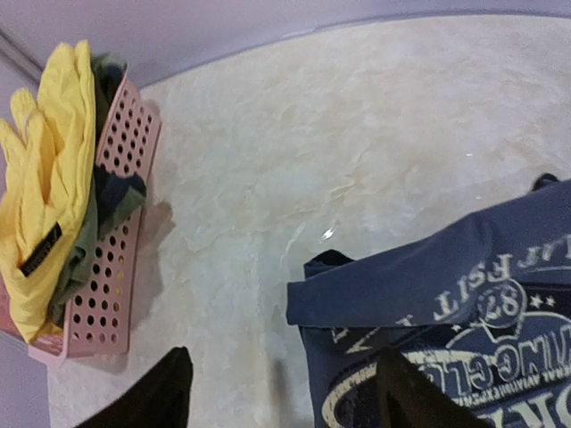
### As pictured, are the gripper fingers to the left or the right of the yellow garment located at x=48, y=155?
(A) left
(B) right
B

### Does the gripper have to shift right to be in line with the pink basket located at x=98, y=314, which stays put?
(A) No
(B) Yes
A

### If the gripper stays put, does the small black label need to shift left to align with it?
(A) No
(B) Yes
A

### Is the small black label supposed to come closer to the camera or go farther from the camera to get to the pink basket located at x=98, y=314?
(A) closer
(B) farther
B

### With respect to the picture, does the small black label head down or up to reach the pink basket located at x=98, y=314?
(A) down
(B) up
A

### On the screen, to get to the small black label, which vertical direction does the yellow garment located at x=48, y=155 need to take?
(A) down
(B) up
A

